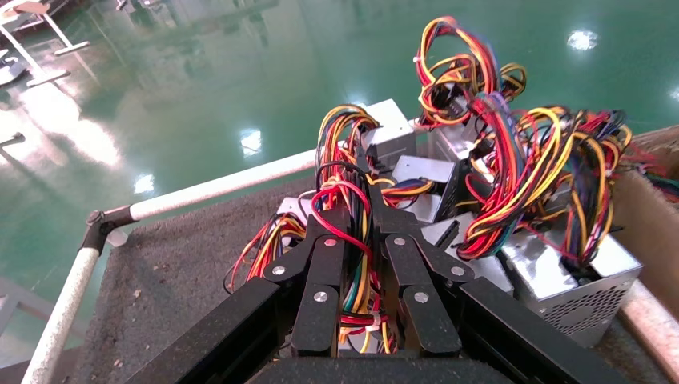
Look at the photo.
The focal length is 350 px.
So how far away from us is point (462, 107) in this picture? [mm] 414
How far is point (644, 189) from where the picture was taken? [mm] 372
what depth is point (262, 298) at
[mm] 96
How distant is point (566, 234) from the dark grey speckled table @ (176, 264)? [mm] 520
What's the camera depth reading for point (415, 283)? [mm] 101
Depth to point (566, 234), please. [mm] 272
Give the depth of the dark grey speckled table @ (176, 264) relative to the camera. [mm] 546
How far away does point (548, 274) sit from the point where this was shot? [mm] 282
